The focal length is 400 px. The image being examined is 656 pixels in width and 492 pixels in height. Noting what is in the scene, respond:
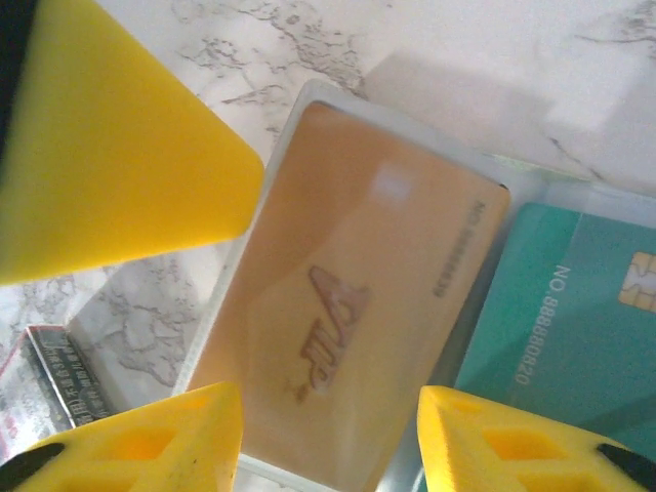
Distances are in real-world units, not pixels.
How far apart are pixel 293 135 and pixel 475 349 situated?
0.203 feet

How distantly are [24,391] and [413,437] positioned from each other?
161mm

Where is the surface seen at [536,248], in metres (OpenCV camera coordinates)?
(0.046, 0.000, 0.089)

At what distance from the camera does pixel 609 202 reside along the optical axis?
0.10 metres

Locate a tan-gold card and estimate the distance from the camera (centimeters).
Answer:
(349, 338), 8.7 centimeters

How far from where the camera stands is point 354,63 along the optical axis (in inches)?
5.37

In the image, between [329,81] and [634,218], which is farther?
[329,81]

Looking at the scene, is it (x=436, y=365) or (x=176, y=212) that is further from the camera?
(x=436, y=365)

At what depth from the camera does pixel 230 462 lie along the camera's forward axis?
85 mm

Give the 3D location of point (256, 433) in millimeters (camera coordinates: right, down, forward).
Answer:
(-16, 41, 91)

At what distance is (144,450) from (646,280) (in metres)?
0.10

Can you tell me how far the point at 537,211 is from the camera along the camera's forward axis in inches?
3.50

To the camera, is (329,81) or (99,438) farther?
(329,81)

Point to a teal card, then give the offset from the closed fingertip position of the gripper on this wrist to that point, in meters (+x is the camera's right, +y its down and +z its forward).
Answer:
[574, 328], offset (0.051, -0.019, -0.009)

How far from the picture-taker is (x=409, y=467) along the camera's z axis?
3.53 inches

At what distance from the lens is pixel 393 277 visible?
0.284ft

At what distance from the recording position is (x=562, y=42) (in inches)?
4.20

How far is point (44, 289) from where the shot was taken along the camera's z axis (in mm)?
199

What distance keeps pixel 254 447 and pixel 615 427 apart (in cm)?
7.5
